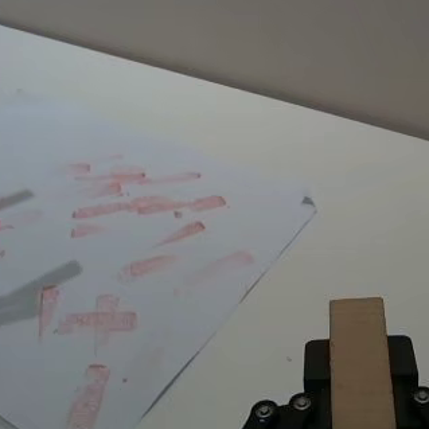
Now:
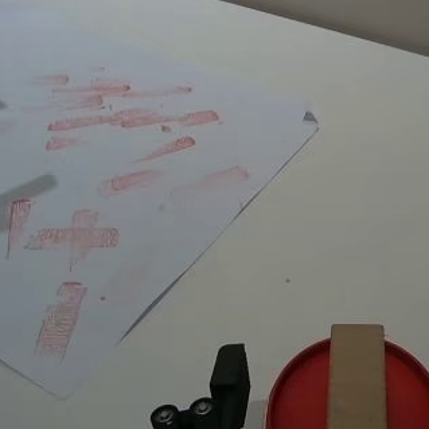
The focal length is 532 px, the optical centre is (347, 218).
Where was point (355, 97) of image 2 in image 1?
[349, 179]
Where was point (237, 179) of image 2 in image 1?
[243, 262]
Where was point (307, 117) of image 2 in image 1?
[305, 201]
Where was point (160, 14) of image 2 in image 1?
[171, 101]
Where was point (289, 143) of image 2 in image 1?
[290, 226]
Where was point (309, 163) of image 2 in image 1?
[308, 245]
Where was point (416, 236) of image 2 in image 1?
[405, 313]
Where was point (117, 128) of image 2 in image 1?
[134, 215]
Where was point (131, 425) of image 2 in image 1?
out of view
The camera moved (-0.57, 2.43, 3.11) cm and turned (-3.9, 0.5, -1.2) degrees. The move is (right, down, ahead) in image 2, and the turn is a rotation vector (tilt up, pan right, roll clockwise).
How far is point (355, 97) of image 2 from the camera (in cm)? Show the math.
Same point in image 1: (349, 179)
Lens distortion: small
With the camera's turn undone = (349, 179) rotated by (3.9, -0.5, 1.2) degrees = (346, 142)
Disparity in y = 142 - 97 = 45 px
Pixels from centre = 142 - 218 = -76 px
Depth = (focal length × move down - pixels from centre × move ahead) / disparity = (532 × 2.43 - (-76) × 3.11) / 45 = (1292.76 - (-236.36)) / 45 = 1529.12 / 45 = 34.0 cm
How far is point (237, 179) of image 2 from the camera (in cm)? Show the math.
Same point in image 1: (243, 262)
Lens distortion: small
With the camera's turn undone = (243, 262) rotated by (3.9, -0.5, 1.2) degrees = (238, 224)
Disparity in y = 224 - 179 = 45 px
Pixels from centre = 224 - 218 = 6 px
Depth = (focal length × move down - pixels from centre × move ahead) / disparity = (532 × 2.43 - 6 × 3.11) / 45 = (1292.76 - 18.66) / 45 = 1274.1 / 45 = 28.3 cm
